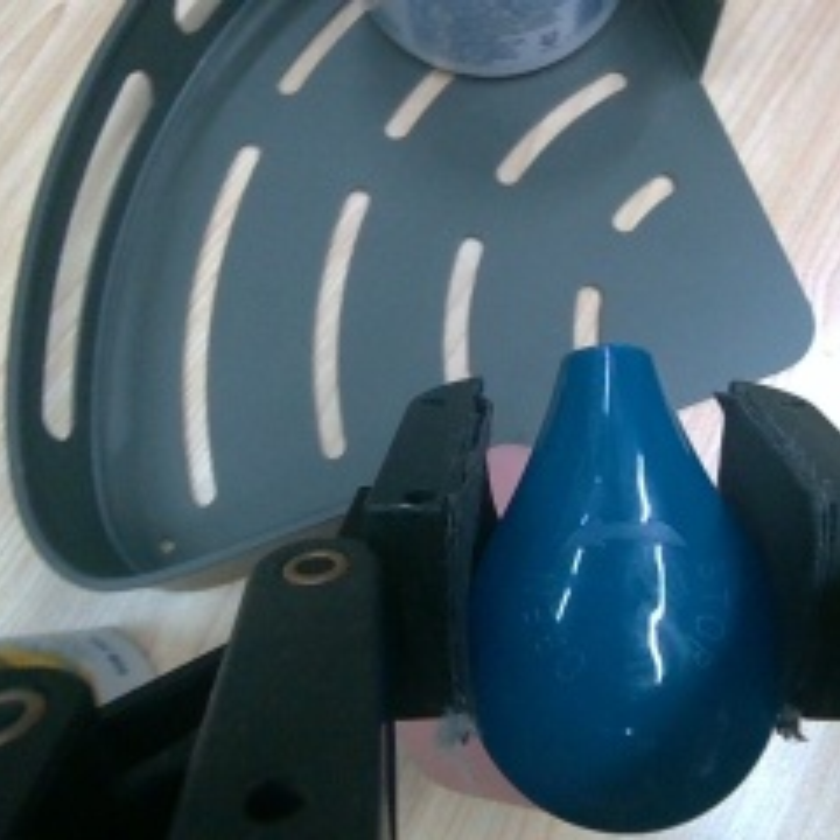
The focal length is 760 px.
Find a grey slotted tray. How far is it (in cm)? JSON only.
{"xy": [691, 274], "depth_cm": 23.9}
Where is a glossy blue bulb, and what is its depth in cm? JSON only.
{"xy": [621, 621], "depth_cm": 8.1}
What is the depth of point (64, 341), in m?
0.236
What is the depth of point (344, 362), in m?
0.234
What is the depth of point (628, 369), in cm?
9.5
